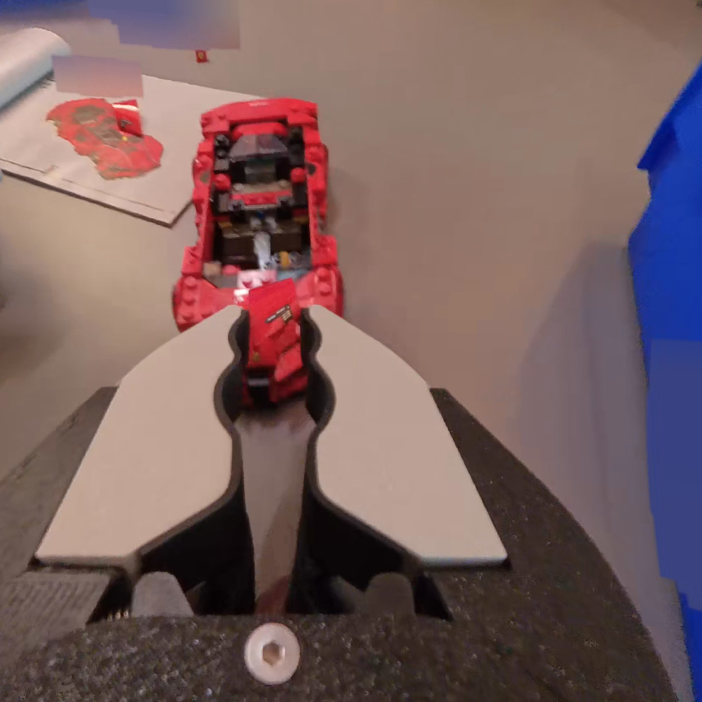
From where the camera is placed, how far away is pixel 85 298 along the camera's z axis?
0.678 feet

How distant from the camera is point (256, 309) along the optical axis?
6.91 inches

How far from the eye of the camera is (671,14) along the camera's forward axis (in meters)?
0.359

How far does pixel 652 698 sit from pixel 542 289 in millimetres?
185

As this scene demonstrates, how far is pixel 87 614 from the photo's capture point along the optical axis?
2.09 inches

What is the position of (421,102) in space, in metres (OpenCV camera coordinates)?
(0.042, -0.161, 0.300)

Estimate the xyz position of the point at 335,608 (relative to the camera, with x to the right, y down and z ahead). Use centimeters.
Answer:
(-0.7, 8.2, 14.8)

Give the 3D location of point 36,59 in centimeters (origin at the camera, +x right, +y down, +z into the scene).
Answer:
(-23.2, -21.5, 29.4)

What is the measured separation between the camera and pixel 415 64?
324mm

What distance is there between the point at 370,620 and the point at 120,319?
7.53 inches

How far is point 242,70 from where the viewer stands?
0.319m

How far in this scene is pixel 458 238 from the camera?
23.7cm

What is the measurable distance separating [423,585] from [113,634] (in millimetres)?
40

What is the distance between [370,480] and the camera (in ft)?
0.252

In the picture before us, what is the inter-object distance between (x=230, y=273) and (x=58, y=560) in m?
0.149

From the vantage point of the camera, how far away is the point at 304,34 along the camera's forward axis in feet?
1.140

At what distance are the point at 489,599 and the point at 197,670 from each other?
0.124 feet

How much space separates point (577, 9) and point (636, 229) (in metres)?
0.246
